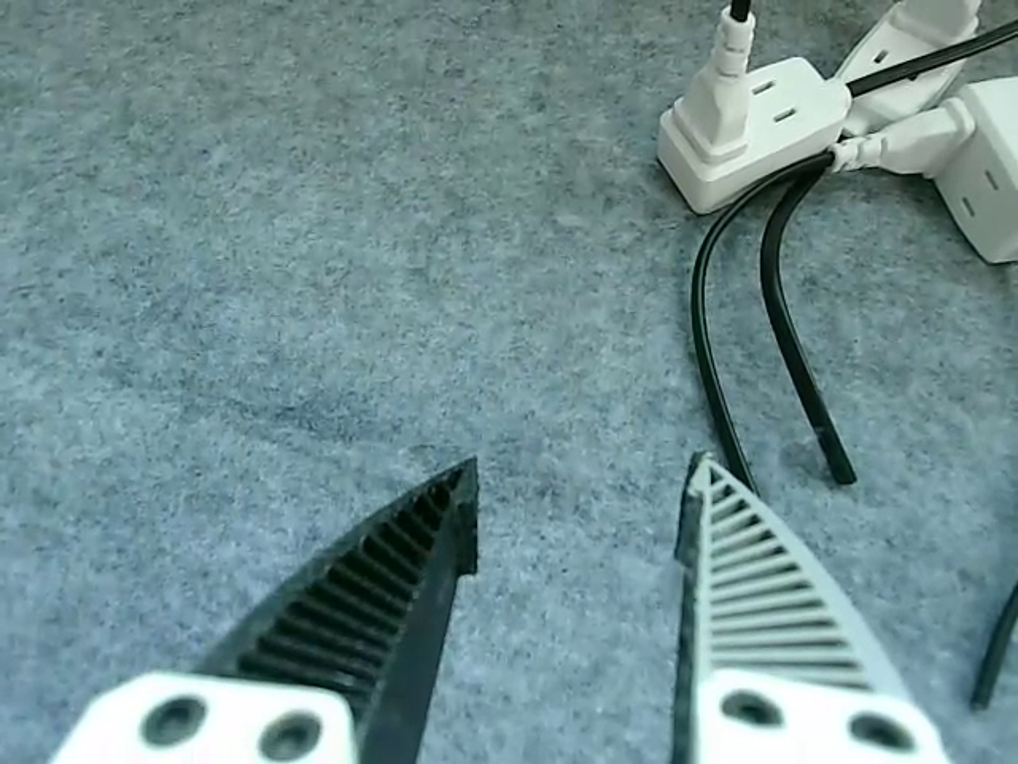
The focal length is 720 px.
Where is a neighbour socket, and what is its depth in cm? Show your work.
Location: (994, 177)
Opposite edges: (975, 83), (975, 250)
Size in the image = 250 - 83 = 167 px
Physical size ≈ 4.8 cm
Distance from the camera = focal length · physical size / size in the image = 720 · 4.8 / 167 = 20.7 cm
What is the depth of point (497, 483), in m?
0.188
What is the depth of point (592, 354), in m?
0.207
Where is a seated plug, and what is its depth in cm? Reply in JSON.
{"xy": [727, 54], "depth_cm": 18.6}
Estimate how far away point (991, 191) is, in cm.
20.5
